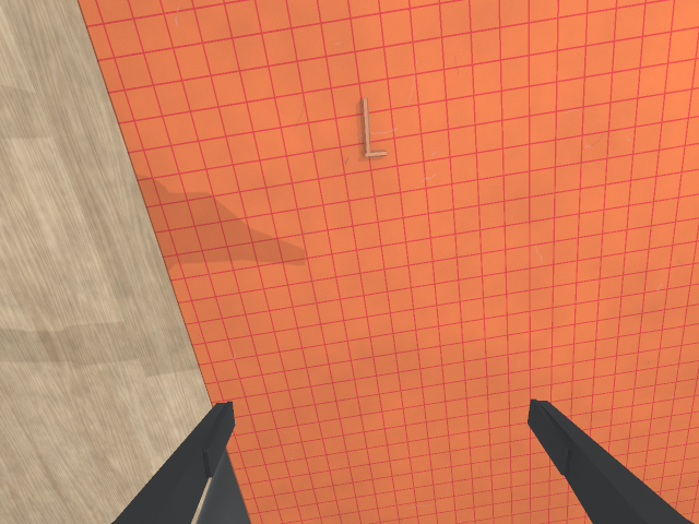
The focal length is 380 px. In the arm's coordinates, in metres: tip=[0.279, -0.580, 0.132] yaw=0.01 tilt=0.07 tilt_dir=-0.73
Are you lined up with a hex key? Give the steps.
Hex key: at (367, 133)
Where the gripper would land: (357, 282)
Error right in the picture ≈ 0.007 m
Error up in the picture ≈ 0.097 m
Picture right, in the arm's axes = (cos(yaw), sin(yaw)) = (cos(0.01), sin(0.01)) = (1.000, 0.010)
Picture up, in the arm's axes = (-sin(yaw), cos(yaw)) = (-0.010, 1.000)
Move = error right × picture right + error up × picture up = 0.007 × (1.000, 0.010) + 0.097 × (-0.010, 1.000) = (0.006, 0.097) m
New position = tip + move = (0.279, -0.580) + (0.006, 0.097) = (0.285, -0.483) m
Length of the move = √(0.006² + 0.097²) = 0.097 m
Lined up (within 0.02 m)? 0.097 ≥ 0.02, so no
